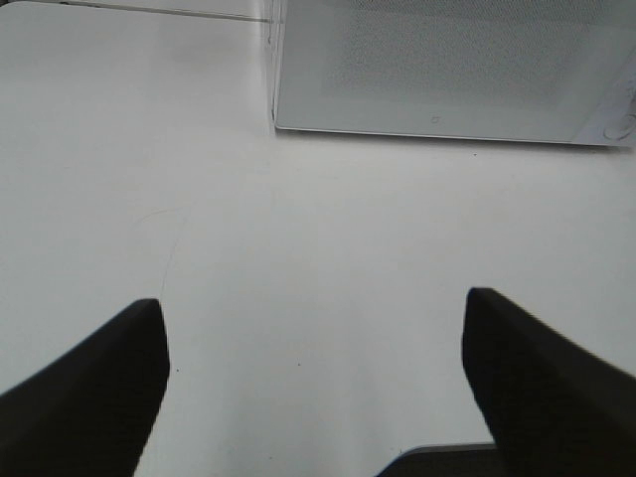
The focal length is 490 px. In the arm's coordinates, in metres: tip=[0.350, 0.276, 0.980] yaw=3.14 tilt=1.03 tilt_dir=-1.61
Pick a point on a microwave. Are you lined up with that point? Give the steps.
Microwave: pixel (447, 70)
Spot straight below the gripper: below the image
Error right in the image ≈ 0.141 m
Error up in the image ≈ 0.358 m
Image right, in the arm's axes = (cos(yaw), sin(yaw)) = (cos(3.14), sin(3.14)) = (-1.000, 0.002)
Image up, in the arm's axes = (-sin(yaw), cos(yaw)) = (-0.002, -1.000)
Move = error right · image right + error up · image up = 0.141 · (-1.000, 0.002) + 0.358 · (-0.002, -1.000) = (-0.142, -0.358) m
Goal = tip + move = (0.350, 0.276) + (-0.142, -0.358) = (0.208, -0.082) m
Length of the move = √((-0.142)² + (-0.358)²) = 0.385 m
Lined up (within 0.02 m)? 0.385 ≥ 0.02, so no
